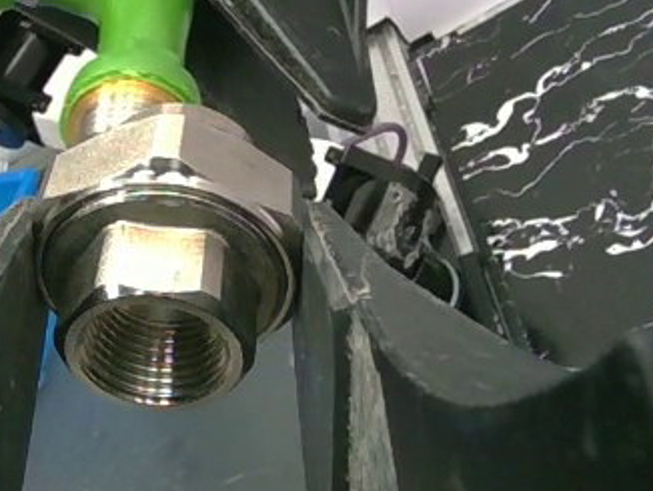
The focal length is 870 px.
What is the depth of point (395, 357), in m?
0.08
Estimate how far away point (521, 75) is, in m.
0.70
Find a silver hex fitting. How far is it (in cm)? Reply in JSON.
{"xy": [169, 229], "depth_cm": 12.0}
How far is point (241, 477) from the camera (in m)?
0.62
